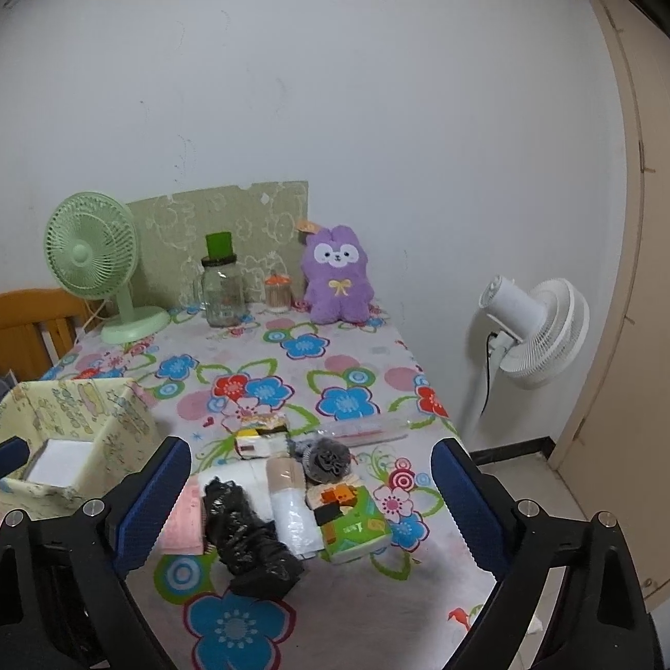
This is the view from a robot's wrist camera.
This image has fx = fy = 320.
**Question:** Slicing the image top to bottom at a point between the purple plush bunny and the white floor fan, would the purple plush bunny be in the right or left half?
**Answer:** left

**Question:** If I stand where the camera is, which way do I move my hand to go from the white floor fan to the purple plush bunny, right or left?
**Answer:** left

